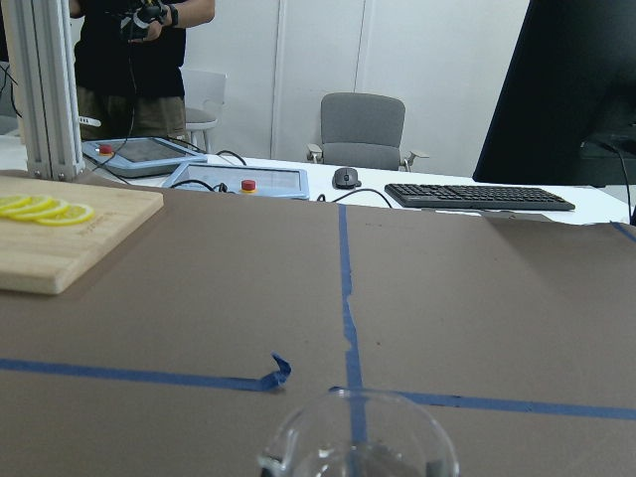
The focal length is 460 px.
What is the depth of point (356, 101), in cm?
230.2
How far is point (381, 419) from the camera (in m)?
0.261
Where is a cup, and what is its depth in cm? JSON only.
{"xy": [354, 432], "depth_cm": 24.3}
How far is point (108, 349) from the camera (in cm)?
31.7
